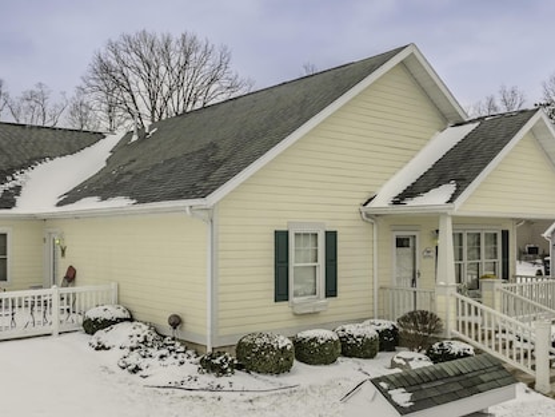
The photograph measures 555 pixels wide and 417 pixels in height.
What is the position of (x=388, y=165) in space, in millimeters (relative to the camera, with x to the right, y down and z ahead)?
(2775, -1075, 13943)

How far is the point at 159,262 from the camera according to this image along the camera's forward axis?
12158mm

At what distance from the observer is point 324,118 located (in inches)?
492

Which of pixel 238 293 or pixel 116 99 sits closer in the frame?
pixel 238 293

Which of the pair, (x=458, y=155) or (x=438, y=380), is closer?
(x=438, y=380)

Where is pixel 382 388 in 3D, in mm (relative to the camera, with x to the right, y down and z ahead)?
(768, 1317, 4055)

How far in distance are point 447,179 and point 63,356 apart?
8.92 metres

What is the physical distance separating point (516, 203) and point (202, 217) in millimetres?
7537

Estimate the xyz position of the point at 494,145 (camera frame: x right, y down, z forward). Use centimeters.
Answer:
(491, -143, 1274)

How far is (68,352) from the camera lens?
11.1 metres

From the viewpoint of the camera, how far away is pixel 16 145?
19878mm

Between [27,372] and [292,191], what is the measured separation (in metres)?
6.29

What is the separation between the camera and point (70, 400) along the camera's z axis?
852 cm

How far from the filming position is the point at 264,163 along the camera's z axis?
37.2 feet

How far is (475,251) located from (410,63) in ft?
17.1

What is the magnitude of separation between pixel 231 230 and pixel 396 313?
15.7 ft

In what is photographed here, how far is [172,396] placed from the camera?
9.05 meters

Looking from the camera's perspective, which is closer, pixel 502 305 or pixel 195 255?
pixel 195 255

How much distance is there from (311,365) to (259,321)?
4.60 feet

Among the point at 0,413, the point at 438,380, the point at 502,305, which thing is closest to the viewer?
the point at 438,380

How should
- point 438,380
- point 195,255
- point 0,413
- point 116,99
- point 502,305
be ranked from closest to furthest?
point 438,380 → point 0,413 → point 195,255 → point 502,305 → point 116,99

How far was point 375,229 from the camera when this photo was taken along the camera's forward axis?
1352 cm

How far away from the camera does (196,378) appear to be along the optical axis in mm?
9799
